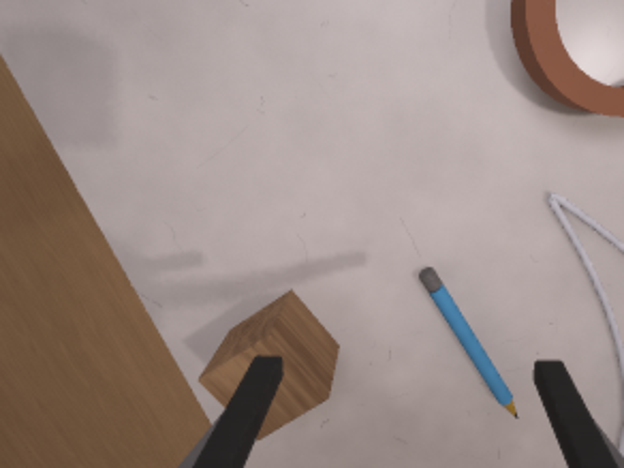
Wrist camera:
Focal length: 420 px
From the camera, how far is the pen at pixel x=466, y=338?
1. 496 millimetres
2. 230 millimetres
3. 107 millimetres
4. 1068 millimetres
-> 2
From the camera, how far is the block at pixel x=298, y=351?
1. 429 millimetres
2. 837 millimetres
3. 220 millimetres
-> 3
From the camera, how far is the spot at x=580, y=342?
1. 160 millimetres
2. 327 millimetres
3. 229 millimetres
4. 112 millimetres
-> 3
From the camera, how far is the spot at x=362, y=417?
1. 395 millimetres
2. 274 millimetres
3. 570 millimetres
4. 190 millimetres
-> 2
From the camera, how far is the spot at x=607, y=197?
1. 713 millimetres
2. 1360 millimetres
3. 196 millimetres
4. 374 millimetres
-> 3
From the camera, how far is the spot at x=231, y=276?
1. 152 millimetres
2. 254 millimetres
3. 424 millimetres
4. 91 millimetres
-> 2
